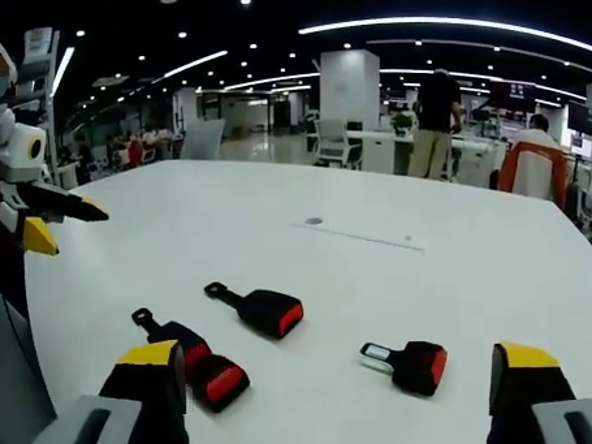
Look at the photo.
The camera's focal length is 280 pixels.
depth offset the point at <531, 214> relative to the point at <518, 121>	-1.8 m
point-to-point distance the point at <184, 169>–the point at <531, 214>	1.6 m
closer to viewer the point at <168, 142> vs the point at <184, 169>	the point at <184, 169>
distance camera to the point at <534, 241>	0.5 m
